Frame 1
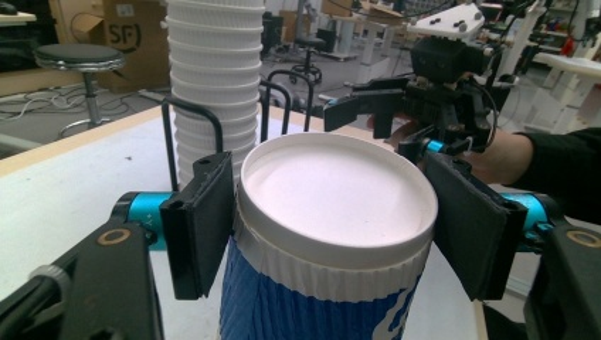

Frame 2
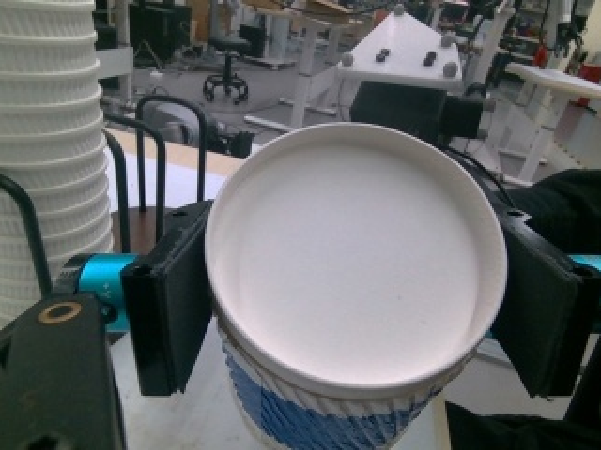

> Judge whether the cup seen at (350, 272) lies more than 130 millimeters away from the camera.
No
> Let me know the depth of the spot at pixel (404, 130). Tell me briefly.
Depth: 181 millimeters.
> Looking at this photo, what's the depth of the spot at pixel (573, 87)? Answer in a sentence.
That's 2470 millimeters.
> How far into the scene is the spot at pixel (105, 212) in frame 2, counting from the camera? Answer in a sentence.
That's 261 millimeters.
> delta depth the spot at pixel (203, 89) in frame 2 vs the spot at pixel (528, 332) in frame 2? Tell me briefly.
Close to 3121 millimeters.
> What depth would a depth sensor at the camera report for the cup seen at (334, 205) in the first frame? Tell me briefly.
Looks like 87 millimeters.
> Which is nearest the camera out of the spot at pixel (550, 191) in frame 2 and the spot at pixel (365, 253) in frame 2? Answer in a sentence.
The spot at pixel (365, 253) in frame 2 sits closer.
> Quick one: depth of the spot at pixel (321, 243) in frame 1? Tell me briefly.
71 millimeters from the camera.
